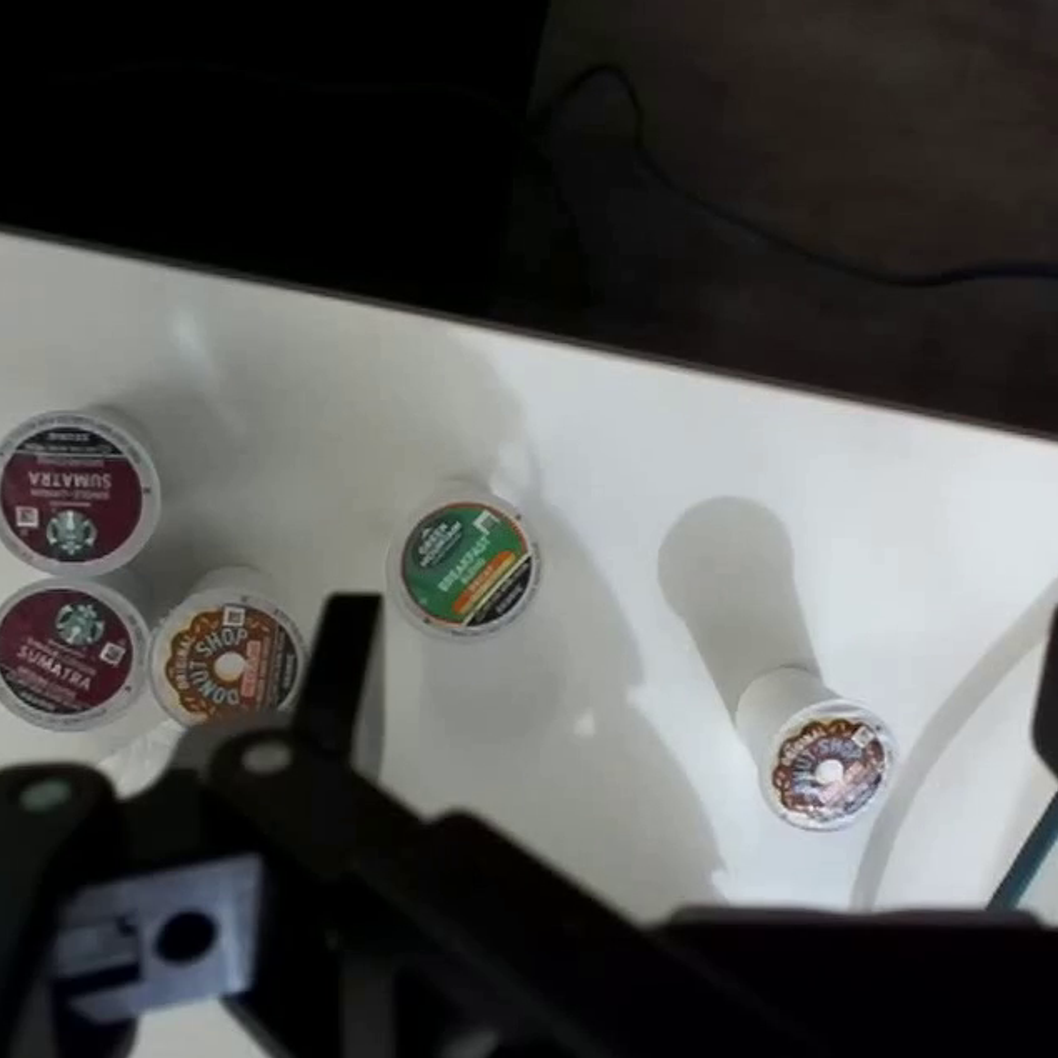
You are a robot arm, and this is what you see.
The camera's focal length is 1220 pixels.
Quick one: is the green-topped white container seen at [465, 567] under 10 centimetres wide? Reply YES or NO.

YES.

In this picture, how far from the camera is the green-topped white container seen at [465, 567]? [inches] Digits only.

15.1

